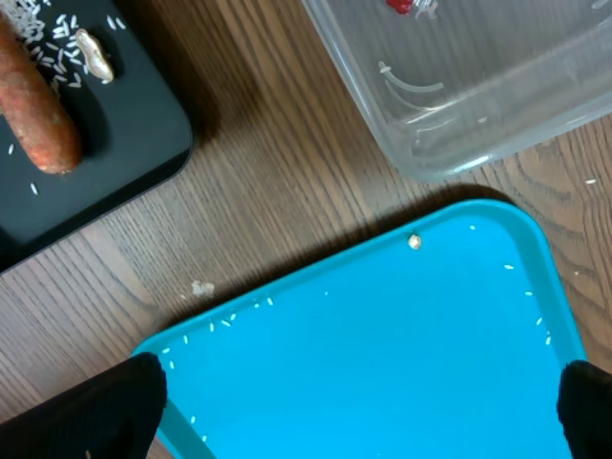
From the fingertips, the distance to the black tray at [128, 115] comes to 22.3 centimeters.
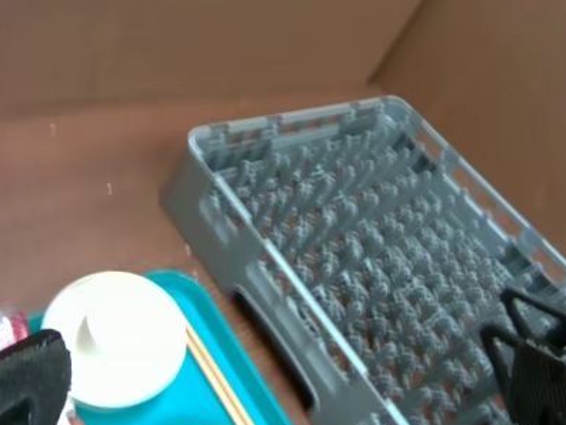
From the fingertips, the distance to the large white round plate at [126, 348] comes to 30.7 centimeters.
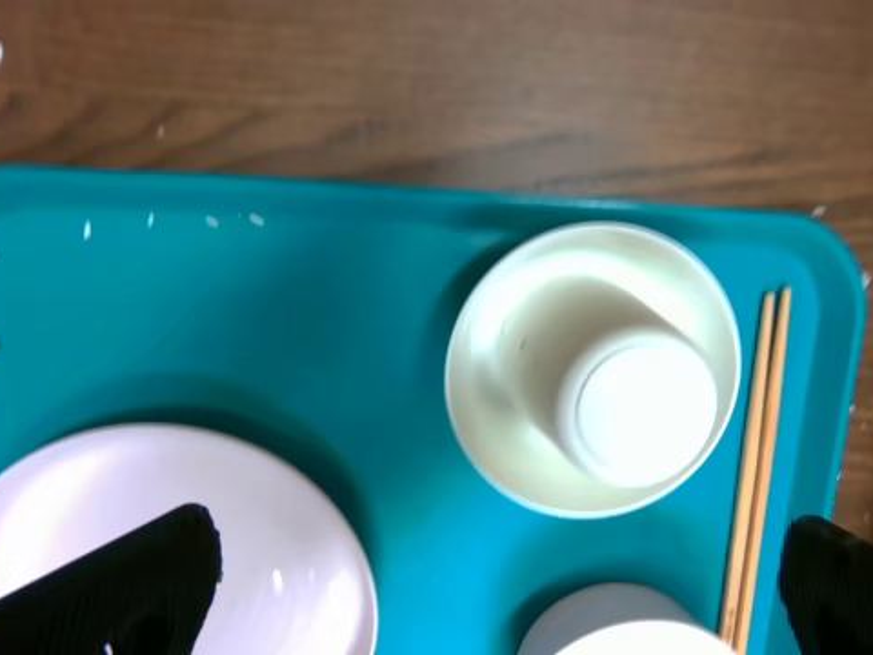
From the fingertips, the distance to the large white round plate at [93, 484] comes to 24.8 centimeters.
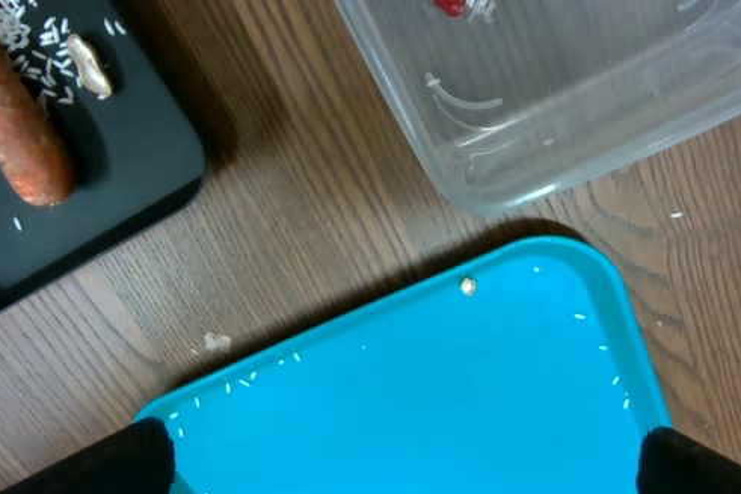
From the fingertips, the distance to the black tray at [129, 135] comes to 22.3 centimeters.
